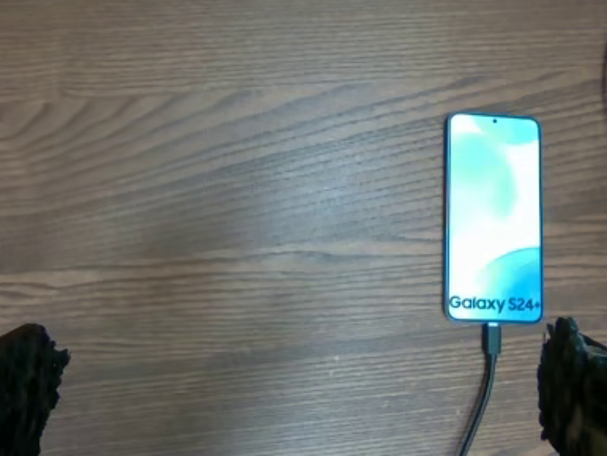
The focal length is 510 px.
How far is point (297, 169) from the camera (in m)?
0.388
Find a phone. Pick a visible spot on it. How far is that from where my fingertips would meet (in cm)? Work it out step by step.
Where the fingertips would meet: at (300, 354), depth ≈ 9.5 cm
Phone: at (491, 141), depth ≈ 39.7 cm
Ahead = object depth - fingertip depth = 39.7 - 9.5 = 30.2 cm
Right of the fingertips ≈ 14.5 cm
Down from the fingertips ≈ -5.8 cm
Straight-line distance = √(ahead² + right² + down²) = √(30.2² + 14.5² + (-5.8)²) = 34.0 cm
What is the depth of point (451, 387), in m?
0.378
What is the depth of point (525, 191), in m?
0.395
